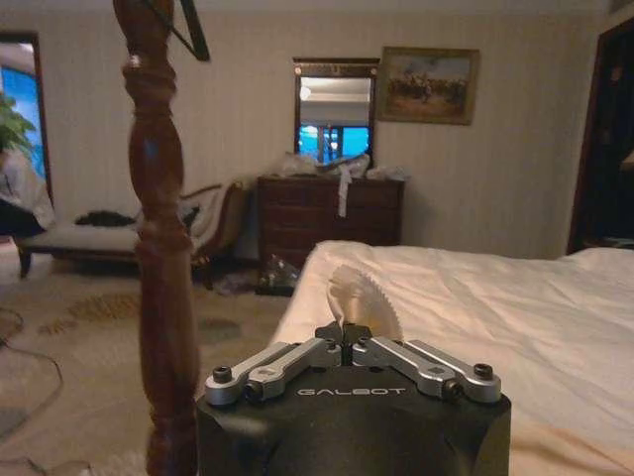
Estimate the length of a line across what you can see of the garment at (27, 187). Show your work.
Actual span ≈ 29.3 cm
Edge pixels: (15, 206), (37, 175)
Span in pixels = √((37 - 15)² + (206 - 175)²) = 38 px
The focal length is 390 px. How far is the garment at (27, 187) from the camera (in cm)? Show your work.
Depth = focal length × actual span / span in pixels = 390 × 29.3 / 38 = 300.7 cm
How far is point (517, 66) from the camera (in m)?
3.359
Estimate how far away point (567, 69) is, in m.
3.339
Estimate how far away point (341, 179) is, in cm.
310.0
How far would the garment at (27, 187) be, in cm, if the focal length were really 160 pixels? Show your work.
Depth = focal length × actual span / span in pixels = 160 × 29.3 / 38 = 123.4 cm
